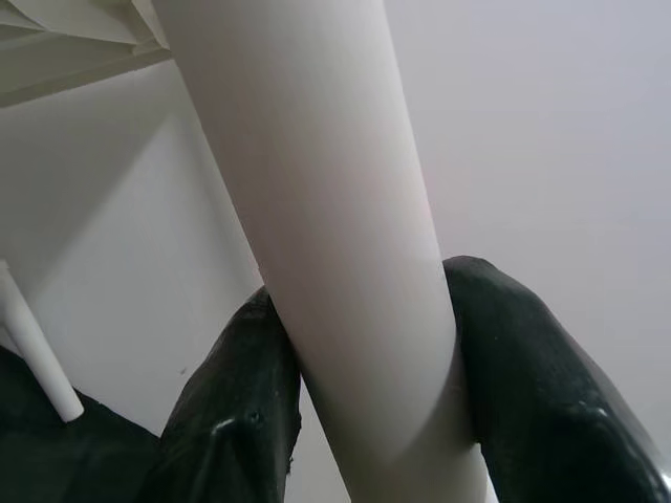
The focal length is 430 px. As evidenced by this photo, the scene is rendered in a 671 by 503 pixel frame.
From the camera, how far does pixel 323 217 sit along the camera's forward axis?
6.1 cm

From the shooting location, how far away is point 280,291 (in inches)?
2.72

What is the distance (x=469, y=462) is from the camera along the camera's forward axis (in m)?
0.075

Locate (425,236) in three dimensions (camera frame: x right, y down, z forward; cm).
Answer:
(1.5, -0.1, 6.8)

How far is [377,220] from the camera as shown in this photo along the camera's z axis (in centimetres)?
6.3

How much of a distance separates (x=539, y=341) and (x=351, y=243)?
1.20 inches

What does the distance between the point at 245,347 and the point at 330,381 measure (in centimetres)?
1.6

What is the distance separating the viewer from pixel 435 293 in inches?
2.72

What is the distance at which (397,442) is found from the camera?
7.2 cm

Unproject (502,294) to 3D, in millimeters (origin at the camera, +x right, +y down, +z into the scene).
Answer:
(27, 9, 69)

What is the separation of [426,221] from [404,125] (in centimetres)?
1.6

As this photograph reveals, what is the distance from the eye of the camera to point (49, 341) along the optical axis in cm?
57.8

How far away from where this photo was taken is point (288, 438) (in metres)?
0.069

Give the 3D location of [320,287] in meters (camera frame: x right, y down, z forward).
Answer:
(-0.002, 0.007, 0.065)

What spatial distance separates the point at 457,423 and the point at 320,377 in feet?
0.081

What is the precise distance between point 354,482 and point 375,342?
33mm

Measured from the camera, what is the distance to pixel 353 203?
0.061m

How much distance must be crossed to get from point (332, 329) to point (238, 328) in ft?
0.053
